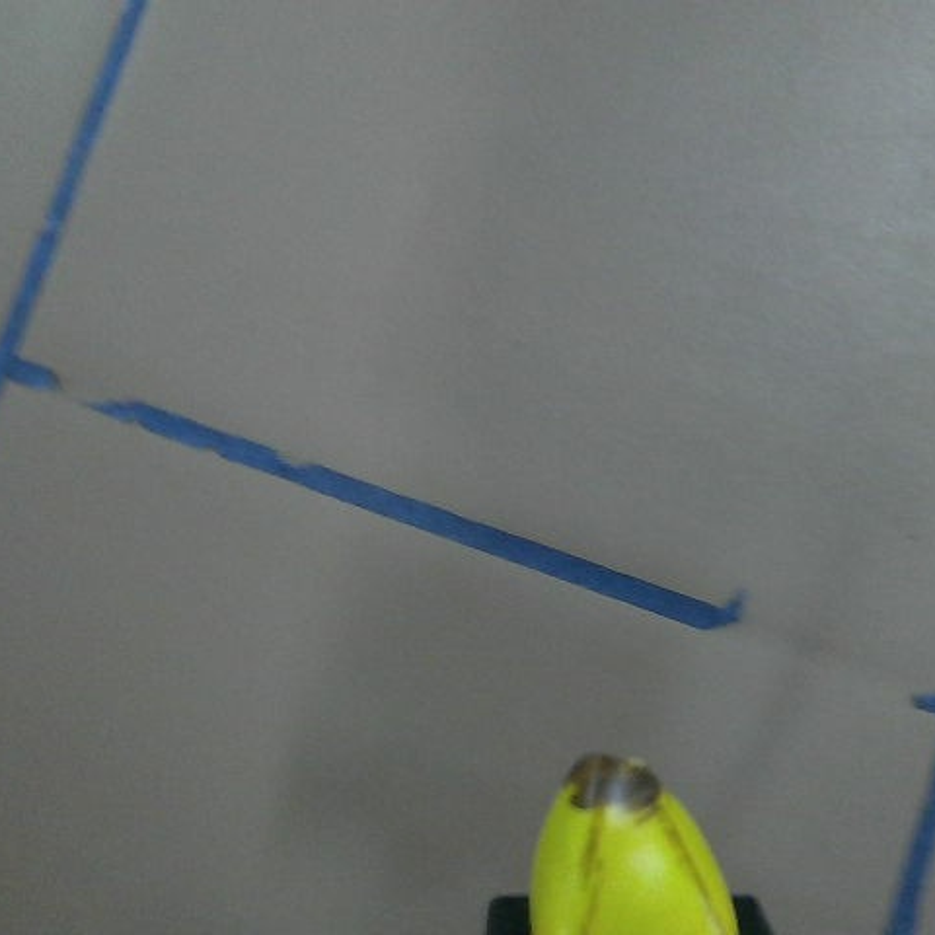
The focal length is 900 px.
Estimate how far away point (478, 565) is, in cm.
34.2
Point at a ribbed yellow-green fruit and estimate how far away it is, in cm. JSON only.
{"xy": [624, 858], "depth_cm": 12.6}
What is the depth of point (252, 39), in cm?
37.6
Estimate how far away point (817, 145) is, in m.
0.347
